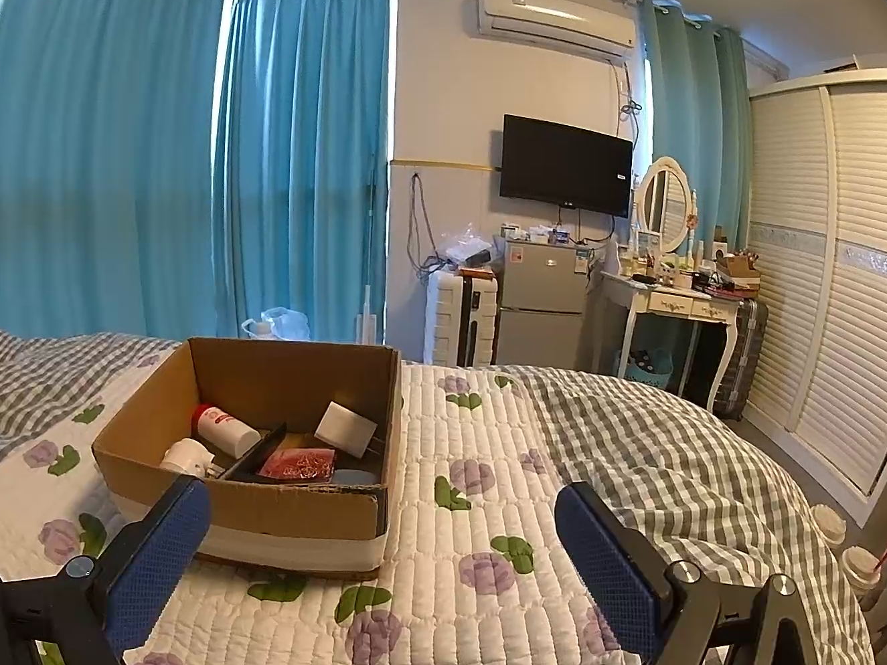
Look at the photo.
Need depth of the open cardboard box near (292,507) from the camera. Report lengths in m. 0.240 m
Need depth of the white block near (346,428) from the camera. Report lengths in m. 0.401 m
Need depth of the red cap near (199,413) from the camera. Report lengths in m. 0.407 m
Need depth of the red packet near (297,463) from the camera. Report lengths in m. 0.366 m
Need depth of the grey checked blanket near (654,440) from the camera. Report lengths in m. 0.366 m
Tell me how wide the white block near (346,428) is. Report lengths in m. 0.053 m
